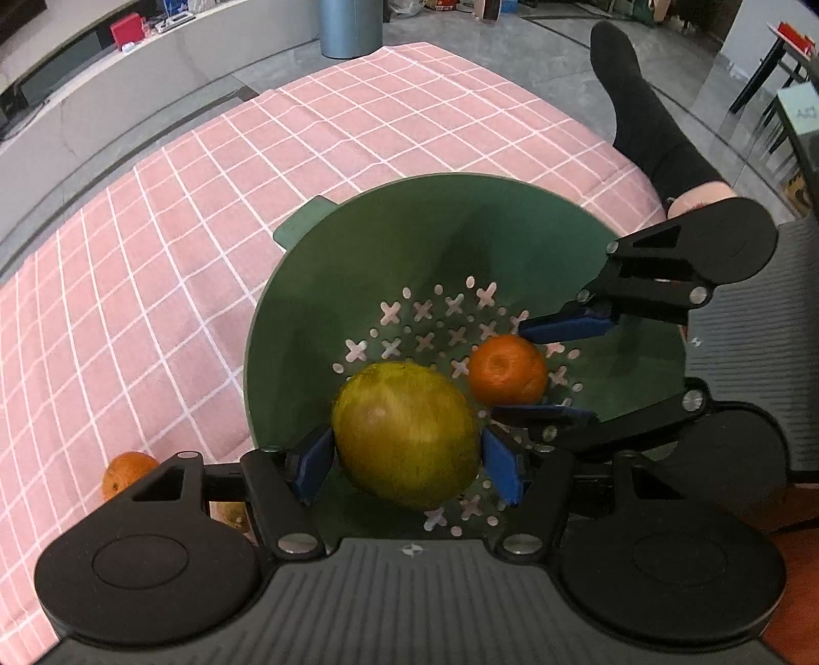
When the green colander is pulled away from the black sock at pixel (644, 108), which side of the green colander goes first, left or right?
Left
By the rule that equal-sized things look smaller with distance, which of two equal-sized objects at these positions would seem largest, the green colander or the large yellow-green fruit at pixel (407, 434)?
The large yellow-green fruit
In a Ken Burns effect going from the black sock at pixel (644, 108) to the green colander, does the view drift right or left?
Left
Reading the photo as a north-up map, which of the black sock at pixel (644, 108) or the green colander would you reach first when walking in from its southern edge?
The green colander
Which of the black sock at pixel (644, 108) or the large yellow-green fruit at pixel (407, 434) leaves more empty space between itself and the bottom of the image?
The black sock
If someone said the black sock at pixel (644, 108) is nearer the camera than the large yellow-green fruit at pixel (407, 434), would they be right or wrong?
Wrong
